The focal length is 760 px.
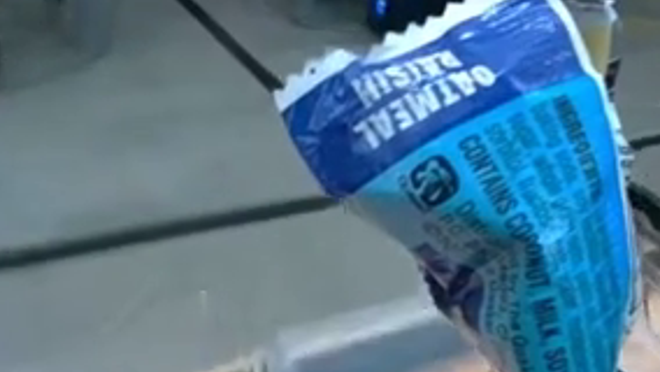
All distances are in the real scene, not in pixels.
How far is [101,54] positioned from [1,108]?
520 mm

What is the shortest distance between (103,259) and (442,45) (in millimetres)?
1984

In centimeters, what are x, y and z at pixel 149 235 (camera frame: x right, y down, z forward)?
(-44.7, 13.4, 207.7)

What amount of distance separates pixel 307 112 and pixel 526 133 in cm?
2.3

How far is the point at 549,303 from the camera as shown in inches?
2.93

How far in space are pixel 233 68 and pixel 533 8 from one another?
10.021 feet

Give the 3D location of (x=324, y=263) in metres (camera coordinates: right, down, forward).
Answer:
(-0.008, 0.204, 2.002)

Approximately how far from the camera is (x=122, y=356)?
5.518 feet

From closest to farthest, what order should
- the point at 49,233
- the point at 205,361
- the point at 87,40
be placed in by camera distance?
the point at 205,361, the point at 49,233, the point at 87,40

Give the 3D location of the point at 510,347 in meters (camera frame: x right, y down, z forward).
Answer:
(0.019, 0.017, 0.077)

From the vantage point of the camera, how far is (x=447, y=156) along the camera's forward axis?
7.5 cm

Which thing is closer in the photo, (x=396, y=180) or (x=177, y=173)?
(x=396, y=180)

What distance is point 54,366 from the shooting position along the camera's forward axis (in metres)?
1.650

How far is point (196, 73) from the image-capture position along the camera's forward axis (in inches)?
118.39

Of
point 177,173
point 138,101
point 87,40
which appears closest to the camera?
point 177,173

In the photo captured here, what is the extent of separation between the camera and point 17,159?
236.4 cm

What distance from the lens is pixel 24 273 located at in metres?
1.917

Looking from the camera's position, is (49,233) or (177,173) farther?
(177,173)

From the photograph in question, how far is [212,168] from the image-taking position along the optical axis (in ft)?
7.890

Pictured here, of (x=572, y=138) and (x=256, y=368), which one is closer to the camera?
(x=572, y=138)

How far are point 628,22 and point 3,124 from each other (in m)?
3.233

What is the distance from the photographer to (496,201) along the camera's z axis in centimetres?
7.5

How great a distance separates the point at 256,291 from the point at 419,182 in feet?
6.042
